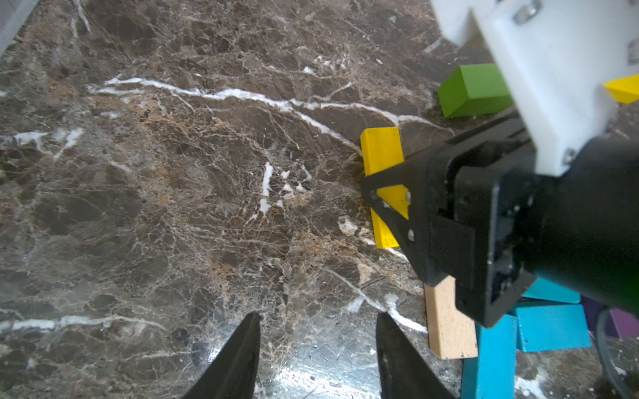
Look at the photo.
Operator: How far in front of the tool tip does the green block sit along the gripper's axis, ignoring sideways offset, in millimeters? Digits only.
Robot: 136
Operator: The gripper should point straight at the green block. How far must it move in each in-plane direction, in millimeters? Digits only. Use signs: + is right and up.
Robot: +128, +79
